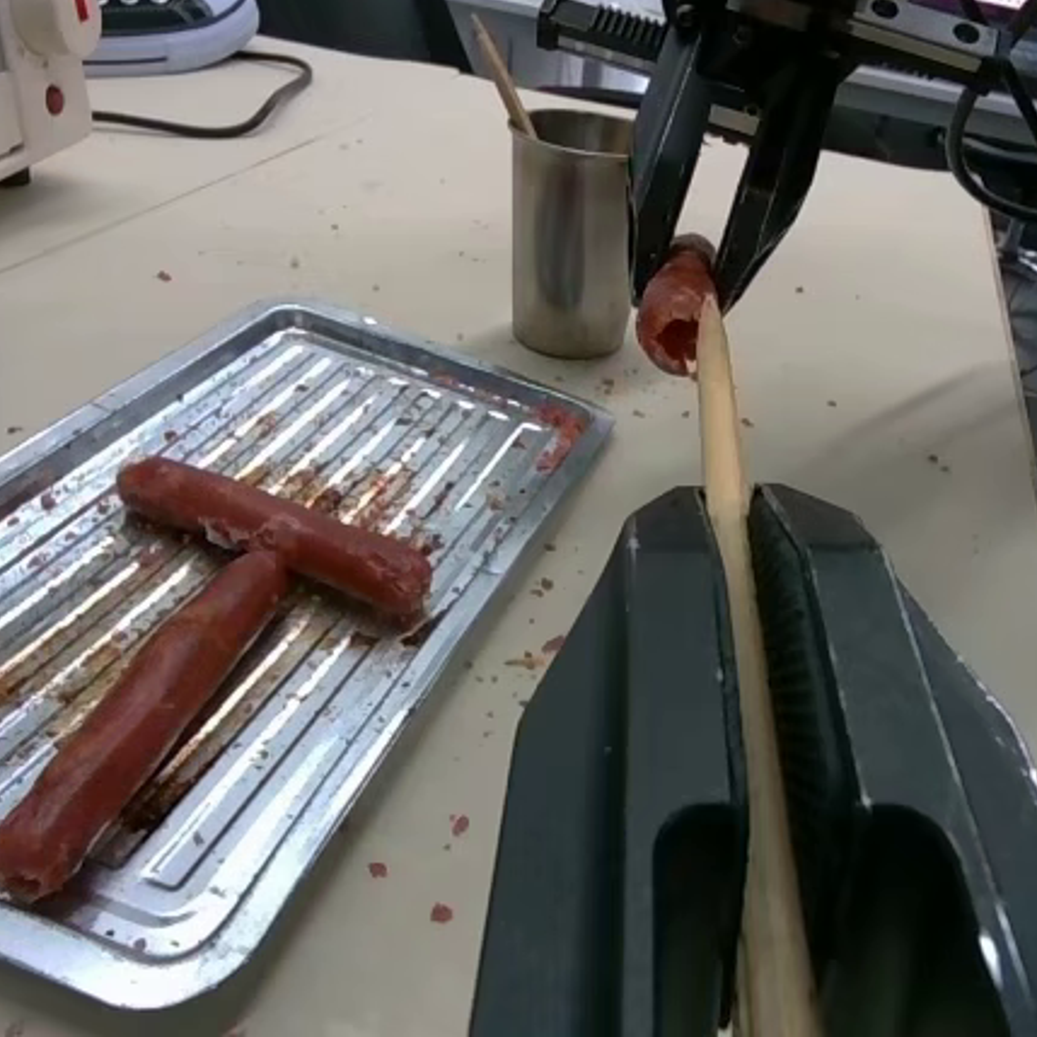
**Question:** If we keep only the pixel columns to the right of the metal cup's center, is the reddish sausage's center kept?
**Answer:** no

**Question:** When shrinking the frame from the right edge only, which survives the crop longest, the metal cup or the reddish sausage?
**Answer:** the reddish sausage

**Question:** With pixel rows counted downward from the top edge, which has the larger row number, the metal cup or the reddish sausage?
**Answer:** the reddish sausage

